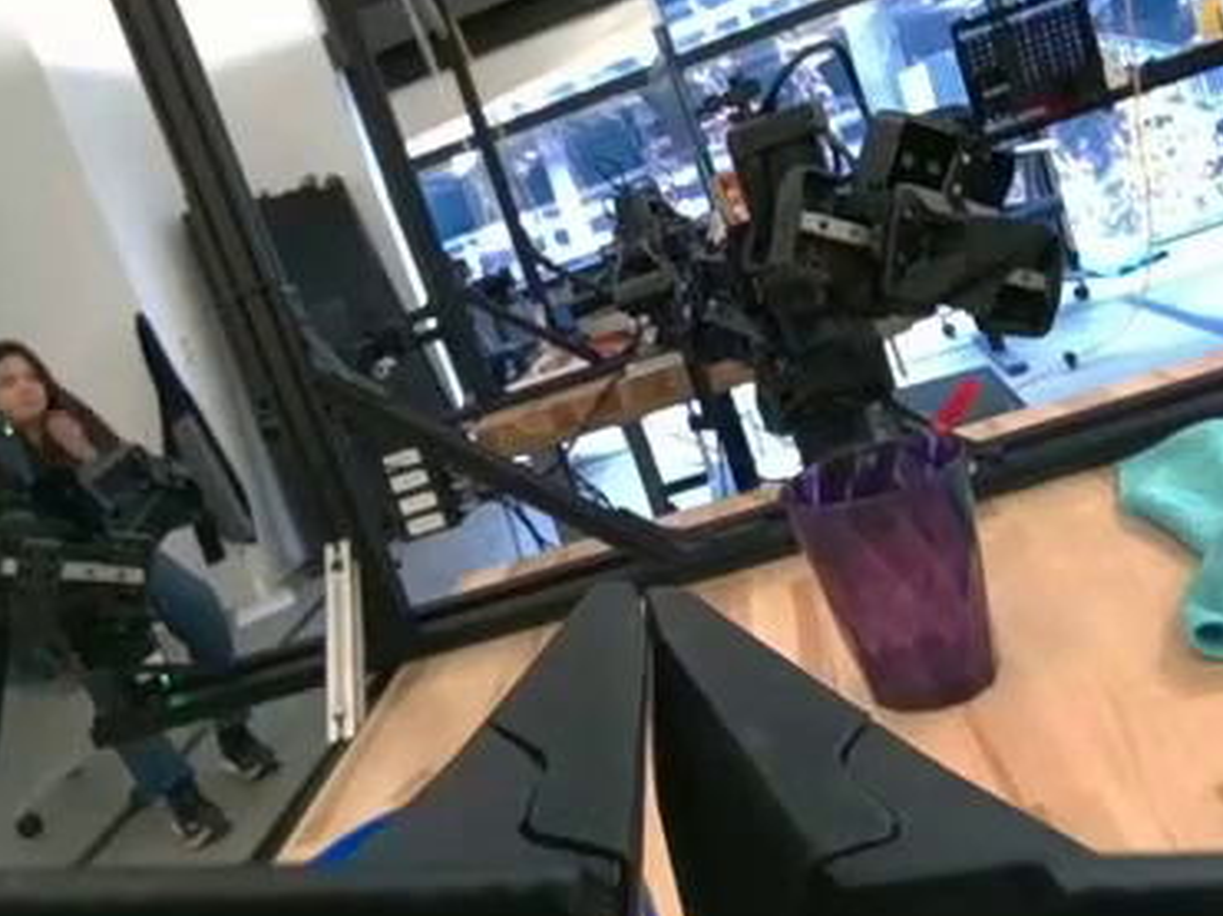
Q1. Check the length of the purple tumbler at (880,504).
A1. about 0.131 meters

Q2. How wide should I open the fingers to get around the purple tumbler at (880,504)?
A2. about 0.071 meters

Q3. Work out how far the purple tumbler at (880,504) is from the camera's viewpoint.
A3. about 0.480 meters

